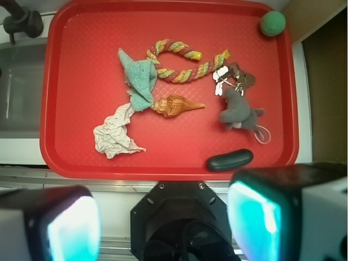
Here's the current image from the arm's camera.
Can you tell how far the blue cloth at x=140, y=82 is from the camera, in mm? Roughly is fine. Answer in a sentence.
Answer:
It's 263 millimeters away.
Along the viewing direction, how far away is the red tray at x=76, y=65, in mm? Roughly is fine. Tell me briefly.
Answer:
Maybe 291 millimeters.
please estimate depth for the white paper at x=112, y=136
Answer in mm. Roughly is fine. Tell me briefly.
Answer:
276 millimeters, roughly.
